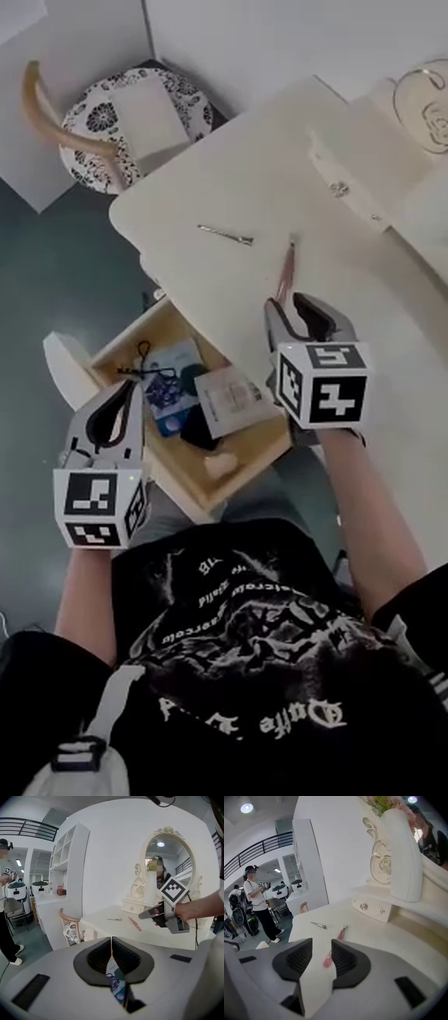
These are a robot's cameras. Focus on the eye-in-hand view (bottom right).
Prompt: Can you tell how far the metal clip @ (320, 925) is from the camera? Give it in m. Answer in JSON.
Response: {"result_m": 0.234}

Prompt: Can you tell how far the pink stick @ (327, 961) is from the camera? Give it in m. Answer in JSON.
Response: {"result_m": 0.125}

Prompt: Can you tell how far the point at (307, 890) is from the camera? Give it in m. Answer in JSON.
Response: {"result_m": 1.110}

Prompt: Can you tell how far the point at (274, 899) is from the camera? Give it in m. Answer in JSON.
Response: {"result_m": 1.420}

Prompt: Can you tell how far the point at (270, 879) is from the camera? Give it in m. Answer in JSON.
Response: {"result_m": 2.386}

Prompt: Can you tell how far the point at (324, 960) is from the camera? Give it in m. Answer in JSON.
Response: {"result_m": 0.127}

